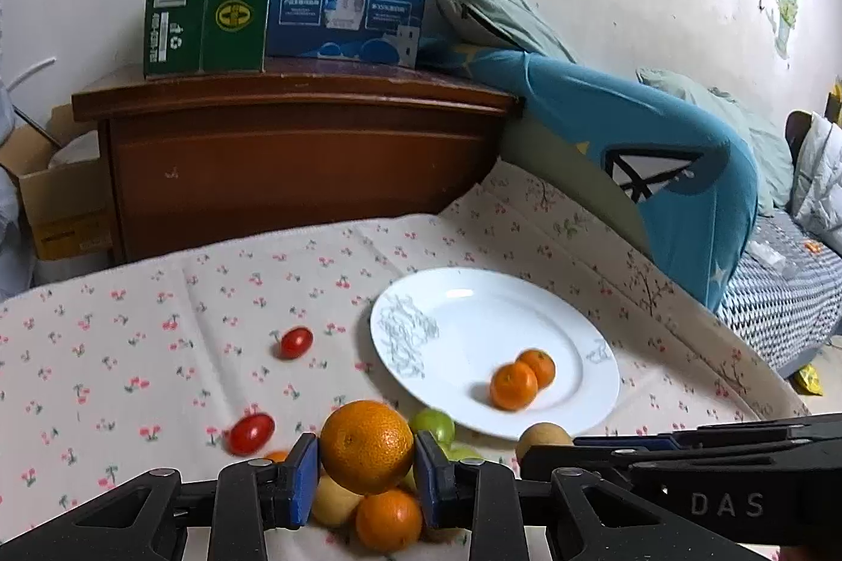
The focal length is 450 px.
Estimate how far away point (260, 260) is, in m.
0.409
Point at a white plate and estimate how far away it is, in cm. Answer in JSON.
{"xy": [444, 328], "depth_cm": 36.4}
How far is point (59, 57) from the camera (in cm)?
54.3
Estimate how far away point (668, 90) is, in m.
0.813
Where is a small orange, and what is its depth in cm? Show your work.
Position in the image: (514, 387)
Opposite edges: (506, 365), (519, 409)
Apparent span = sqrt((519 - 506)^2 + (409 - 365)^2) = 46 px
Actual span ≈ 3.1 cm
Distance = focal length * actual span / apparent span = 450 * 3.1 / 46 = 30.3 cm
